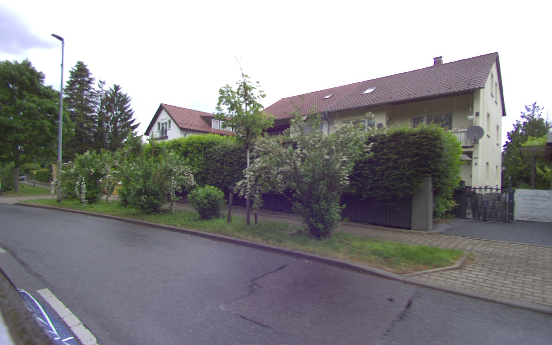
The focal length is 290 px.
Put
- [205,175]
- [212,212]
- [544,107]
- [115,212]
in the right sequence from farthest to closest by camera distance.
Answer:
[544,107]
[205,175]
[115,212]
[212,212]

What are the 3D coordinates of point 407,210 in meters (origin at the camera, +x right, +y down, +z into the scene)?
(3.46, 0.96, 7.33)

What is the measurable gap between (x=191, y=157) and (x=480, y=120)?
569 inches

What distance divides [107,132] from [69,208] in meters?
28.5

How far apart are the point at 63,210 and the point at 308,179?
1208cm

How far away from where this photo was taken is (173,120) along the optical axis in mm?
35631

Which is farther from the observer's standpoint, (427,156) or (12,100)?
(12,100)

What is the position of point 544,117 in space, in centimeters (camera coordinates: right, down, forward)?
(3238, -619, 3403)

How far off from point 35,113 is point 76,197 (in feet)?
47.0

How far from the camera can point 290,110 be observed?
4963mm

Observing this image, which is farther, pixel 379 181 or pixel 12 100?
pixel 12 100

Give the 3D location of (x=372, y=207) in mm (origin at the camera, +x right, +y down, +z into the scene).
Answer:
(2798, 971, 7995)

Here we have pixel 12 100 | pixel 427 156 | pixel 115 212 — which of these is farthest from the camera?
pixel 12 100

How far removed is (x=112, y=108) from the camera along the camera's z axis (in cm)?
4275

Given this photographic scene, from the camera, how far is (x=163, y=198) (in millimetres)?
10715

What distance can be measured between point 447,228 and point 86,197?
49.3ft

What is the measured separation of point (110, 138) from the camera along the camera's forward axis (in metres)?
39.1

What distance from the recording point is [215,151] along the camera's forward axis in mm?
12453

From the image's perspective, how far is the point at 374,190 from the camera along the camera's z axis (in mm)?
7735

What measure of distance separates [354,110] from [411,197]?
1296cm

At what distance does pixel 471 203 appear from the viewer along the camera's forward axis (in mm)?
9696

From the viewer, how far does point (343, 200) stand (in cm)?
611

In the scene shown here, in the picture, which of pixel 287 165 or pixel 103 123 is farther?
pixel 103 123
